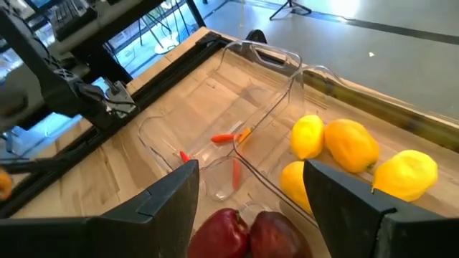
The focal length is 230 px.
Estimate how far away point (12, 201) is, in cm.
54.8
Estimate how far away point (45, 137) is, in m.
2.40
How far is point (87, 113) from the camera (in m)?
0.53
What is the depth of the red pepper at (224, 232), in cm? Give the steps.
True size ≈ 6.3 cm
Edges: (196, 232), (247, 232)
Size in pixels = 247 - 196 = 51 px
Distance from the camera = focal length · true size / size in pixels = 230 · 6.3 / 51 = 28.4 cm
